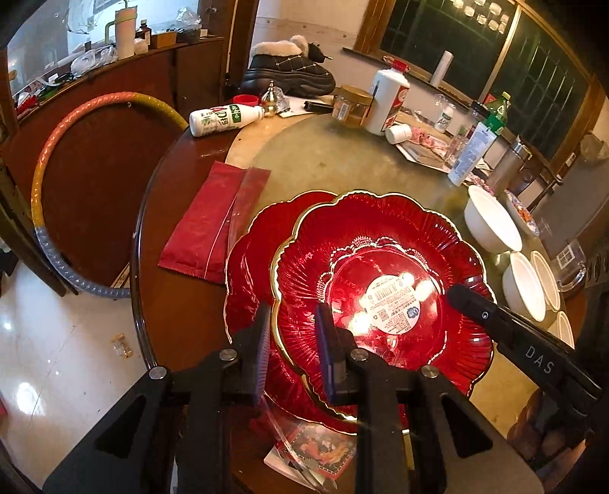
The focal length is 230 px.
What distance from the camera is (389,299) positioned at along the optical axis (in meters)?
0.153

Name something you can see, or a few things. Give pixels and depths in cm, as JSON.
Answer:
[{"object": "labelled red plate", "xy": [385, 266], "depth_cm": 16.7}]

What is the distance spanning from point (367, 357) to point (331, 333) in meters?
0.021

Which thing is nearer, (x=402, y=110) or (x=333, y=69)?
(x=402, y=110)

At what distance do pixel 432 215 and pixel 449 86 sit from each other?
1.722 metres

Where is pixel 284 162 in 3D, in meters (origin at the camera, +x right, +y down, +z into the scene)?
(-0.013, -0.132, 0.339)

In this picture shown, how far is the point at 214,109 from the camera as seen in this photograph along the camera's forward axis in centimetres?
34.9

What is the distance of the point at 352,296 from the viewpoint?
0.152 m

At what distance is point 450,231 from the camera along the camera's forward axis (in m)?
0.160

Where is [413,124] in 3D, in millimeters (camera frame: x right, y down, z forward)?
(415, -431, 651)

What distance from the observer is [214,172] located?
303mm

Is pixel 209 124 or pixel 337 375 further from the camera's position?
pixel 209 124

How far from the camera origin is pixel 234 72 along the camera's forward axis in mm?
1206

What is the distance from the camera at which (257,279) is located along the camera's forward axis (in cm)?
15.4

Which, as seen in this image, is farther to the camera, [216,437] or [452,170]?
[452,170]

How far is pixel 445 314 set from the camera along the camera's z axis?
15.0cm

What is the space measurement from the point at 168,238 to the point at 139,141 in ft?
2.940

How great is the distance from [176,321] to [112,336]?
3.083 ft
